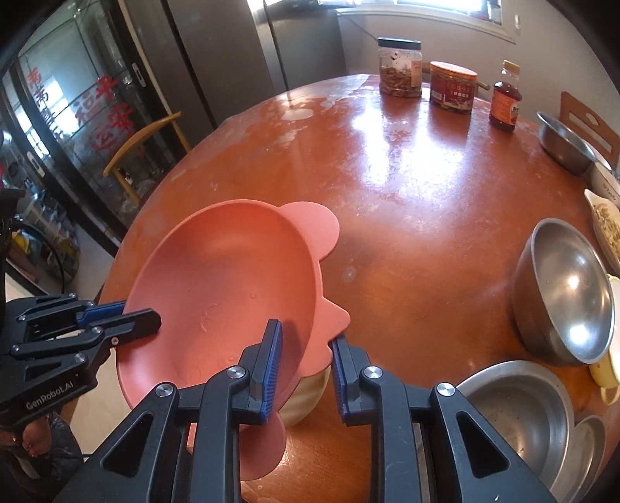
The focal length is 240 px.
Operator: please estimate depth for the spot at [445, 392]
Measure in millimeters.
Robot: 64 mm
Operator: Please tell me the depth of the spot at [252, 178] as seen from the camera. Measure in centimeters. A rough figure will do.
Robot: 29 cm
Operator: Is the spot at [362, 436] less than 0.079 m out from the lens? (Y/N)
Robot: N
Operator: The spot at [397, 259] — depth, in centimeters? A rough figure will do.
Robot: 19 cm
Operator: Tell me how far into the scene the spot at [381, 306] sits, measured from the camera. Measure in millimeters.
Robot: 171 mm
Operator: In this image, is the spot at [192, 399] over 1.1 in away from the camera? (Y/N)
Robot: Y
